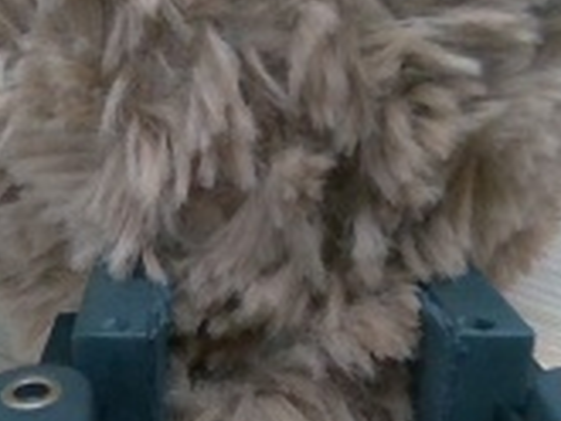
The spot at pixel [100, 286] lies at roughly 79 mm from the camera.
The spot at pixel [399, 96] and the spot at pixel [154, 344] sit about 35 mm from each other.
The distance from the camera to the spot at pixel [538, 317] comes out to 149 mm.
